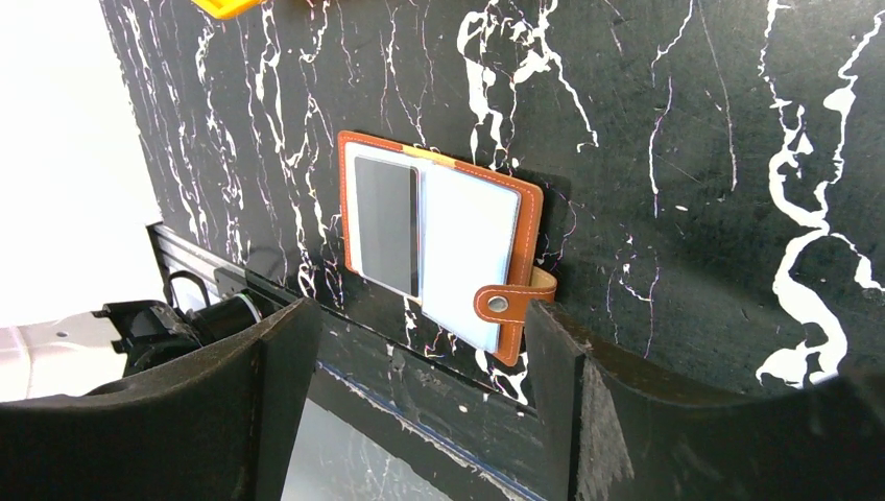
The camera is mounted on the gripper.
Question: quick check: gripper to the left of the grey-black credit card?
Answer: no

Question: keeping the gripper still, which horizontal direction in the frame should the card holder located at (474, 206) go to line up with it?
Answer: left

